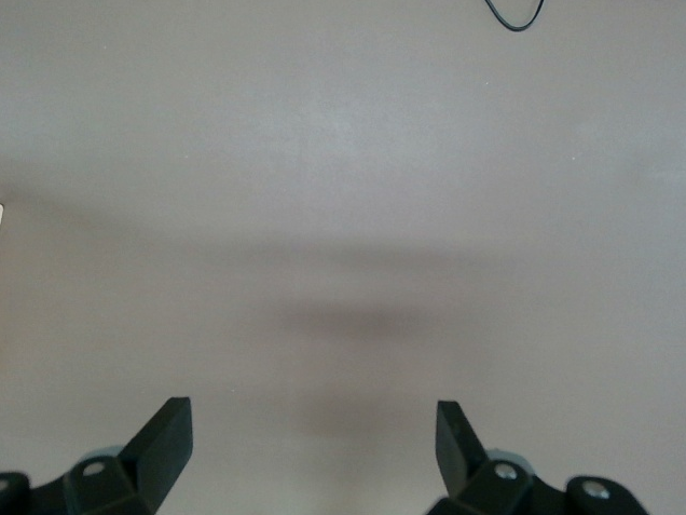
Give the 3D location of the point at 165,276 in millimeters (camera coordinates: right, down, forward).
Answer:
(-237, 26, 578)

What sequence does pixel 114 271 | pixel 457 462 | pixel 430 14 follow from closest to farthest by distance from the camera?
1. pixel 457 462
2. pixel 430 14
3. pixel 114 271

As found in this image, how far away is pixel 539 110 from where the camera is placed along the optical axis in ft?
1.752

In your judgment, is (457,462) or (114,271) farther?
(114,271)

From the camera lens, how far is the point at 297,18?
20.36 inches

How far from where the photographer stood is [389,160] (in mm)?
545

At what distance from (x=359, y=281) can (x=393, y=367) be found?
0.442 ft

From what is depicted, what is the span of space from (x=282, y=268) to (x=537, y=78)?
15.86 inches

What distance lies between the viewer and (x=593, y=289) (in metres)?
0.577

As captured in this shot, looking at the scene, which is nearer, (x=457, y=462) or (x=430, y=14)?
(x=457, y=462)

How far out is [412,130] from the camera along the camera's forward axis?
53.9cm

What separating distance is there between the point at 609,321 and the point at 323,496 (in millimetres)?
477

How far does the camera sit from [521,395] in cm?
60.9

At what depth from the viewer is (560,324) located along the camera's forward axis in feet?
1.924

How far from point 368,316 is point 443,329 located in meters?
0.107

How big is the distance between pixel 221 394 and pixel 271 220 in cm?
25.8

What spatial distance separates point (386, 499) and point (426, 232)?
0.399 m

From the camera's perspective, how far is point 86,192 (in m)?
0.557

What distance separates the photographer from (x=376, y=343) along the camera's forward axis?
597 millimetres

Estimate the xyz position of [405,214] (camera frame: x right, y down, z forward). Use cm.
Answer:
(8.1, -5.7, 55.9)

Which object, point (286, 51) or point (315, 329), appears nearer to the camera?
point (286, 51)

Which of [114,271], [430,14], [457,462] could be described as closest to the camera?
[457,462]

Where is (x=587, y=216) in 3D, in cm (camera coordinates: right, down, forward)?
(32.0, -5.4, 55.8)
